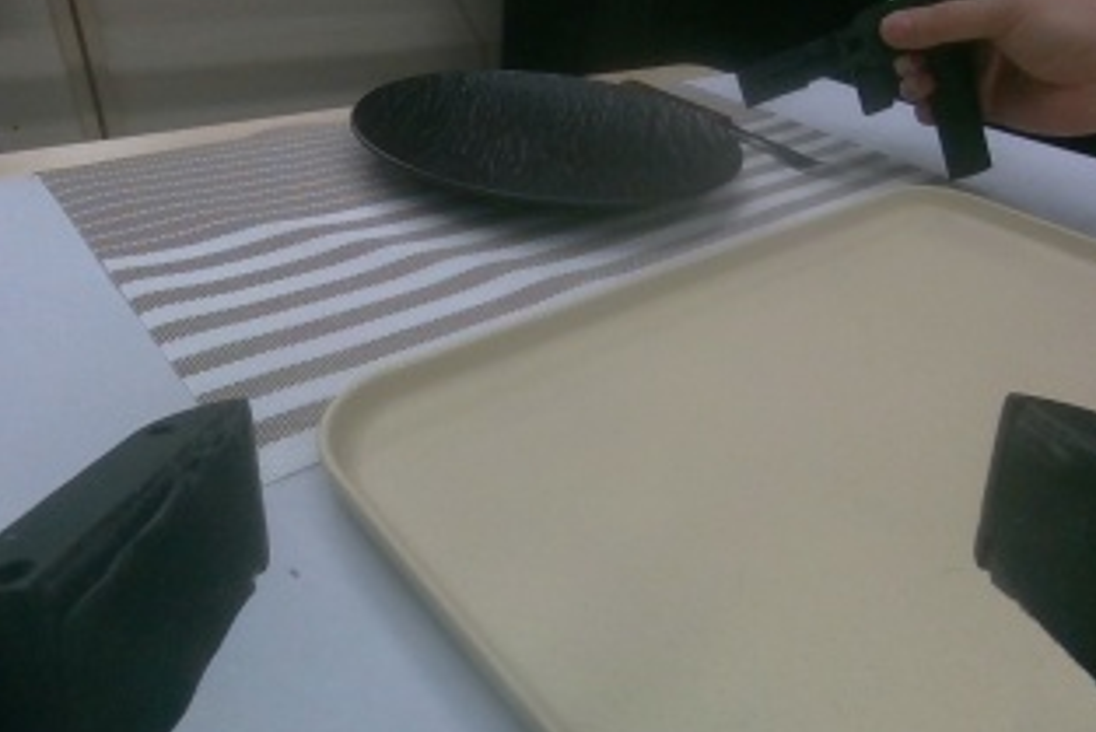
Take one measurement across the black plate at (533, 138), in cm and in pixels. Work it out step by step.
Real size ≈ 20.5 cm
Edges: (351, 120), (742, 156)
Apparent size = √((742 − 351)² + (156 − 120)²) = 393 px
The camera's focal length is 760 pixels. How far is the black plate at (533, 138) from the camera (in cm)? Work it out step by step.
Depth = focal length × real size ÷ apparent size = 760 × 20.5 ÷ 393 = 39.6 cm
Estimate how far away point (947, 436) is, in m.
0.251
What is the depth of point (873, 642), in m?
0.181
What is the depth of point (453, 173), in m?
0.372
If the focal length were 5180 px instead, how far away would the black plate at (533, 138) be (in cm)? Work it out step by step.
Depth = focal length × real size ÷ apparent size = 5180 × 20.5 ÷ 393 = 270.2 cm
